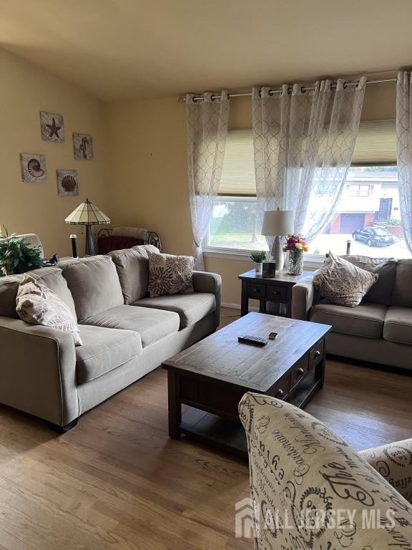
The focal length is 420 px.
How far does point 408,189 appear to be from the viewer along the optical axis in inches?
155

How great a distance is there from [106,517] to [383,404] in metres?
2.02

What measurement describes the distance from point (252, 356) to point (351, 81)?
2.97 metres

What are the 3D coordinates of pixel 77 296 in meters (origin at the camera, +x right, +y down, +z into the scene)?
(-1.02, 0.17, 3.35)

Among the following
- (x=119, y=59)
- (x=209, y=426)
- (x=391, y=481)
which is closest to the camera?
(x=391, y=481)

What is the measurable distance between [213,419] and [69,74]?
4.37 m

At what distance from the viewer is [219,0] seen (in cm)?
318

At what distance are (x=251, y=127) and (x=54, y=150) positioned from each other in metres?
2.41

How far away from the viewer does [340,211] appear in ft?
14.9

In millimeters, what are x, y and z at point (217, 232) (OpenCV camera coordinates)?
(148, -535, 5293)

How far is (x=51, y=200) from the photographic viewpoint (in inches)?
205

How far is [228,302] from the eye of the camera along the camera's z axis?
206 inches

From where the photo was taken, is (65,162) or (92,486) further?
(65,162)

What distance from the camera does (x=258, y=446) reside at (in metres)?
0.99

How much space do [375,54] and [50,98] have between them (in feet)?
11.9

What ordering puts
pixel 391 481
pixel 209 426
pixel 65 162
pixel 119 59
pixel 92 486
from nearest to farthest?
pixel 391 481
pixel 92 486
pixel 209 426
pixel 119 59
pixel 65 162

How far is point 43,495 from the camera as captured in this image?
209cm

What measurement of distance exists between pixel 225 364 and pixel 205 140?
324 centimetres

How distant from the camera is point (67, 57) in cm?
455

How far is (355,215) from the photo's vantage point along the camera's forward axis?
4500 mm

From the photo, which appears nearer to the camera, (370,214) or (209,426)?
(209,426)

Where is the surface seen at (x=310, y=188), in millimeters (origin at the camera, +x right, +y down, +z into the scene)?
(1078, -892, 4359)

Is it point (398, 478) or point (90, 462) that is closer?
point (398, 478)
